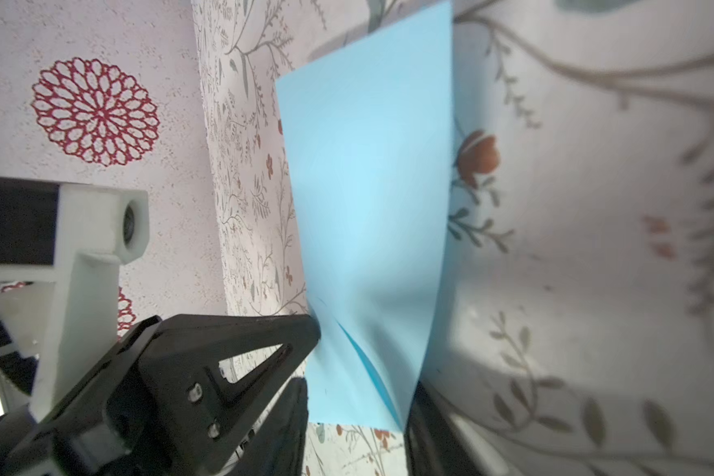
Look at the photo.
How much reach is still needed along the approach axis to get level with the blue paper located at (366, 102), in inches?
Still 1.5 inches.
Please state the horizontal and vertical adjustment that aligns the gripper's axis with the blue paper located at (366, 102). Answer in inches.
The gripper should go 0.2 inches to the right and 3.3 inches up.
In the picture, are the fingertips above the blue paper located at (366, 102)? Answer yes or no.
No.
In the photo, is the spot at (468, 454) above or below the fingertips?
In the photo, the spot at (468, 454) is below the fingertips.
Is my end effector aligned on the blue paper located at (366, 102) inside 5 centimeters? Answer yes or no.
no
